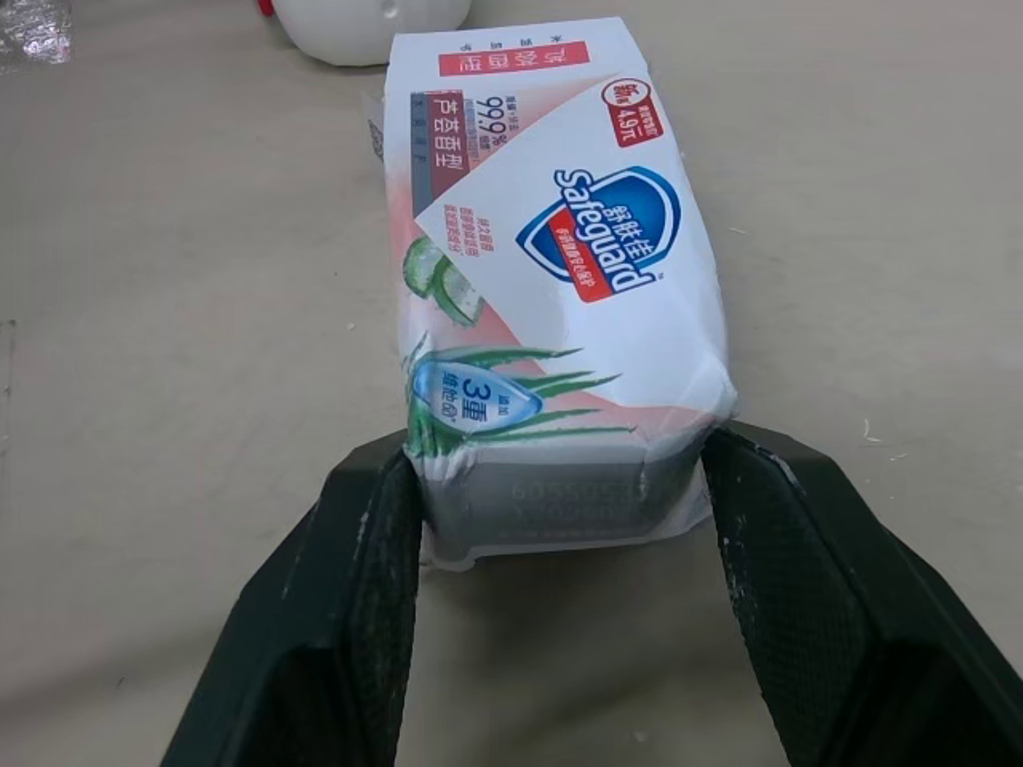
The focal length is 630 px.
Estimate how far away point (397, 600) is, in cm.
7.7
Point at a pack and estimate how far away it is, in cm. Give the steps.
Location: (563, 323)
Edge pixels: (400, 304), (714, 278)
Size in pixels = sqrt((714 - 400)^2 + (304 - 278)^2) = 315 px
Real size ≈ 5.3 cm
Depth = focal length * real size / size in pixels = 630 * 5.3 / 315 = 10.6 cm
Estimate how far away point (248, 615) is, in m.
0.062
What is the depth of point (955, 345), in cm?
12.4
